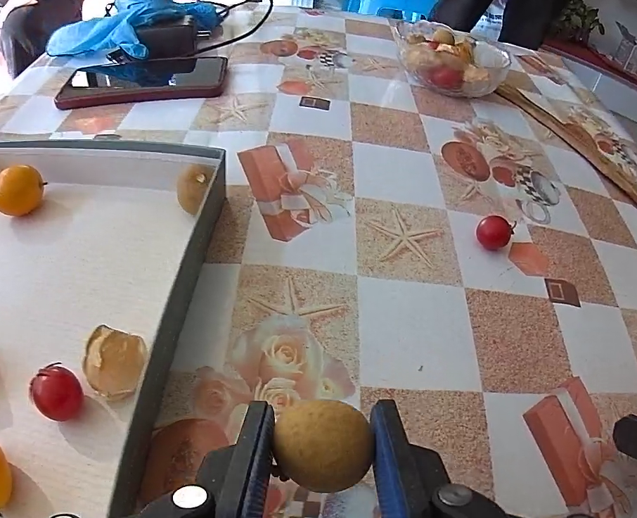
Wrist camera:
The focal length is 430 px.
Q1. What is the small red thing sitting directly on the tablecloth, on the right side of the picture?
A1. It's a red cherry tomato.

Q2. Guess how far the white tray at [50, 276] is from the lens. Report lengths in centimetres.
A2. 21.0 centimetres

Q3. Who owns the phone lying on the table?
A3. I can't tell from the photo who owns the phone.

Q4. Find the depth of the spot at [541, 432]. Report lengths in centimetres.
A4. 18.6 centimetres

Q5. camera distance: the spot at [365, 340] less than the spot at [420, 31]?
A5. yes

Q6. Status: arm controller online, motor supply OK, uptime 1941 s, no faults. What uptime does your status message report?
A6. 1941 s

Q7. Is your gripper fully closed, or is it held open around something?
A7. Held open around something.

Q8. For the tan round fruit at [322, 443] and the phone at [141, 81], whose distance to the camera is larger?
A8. the phone

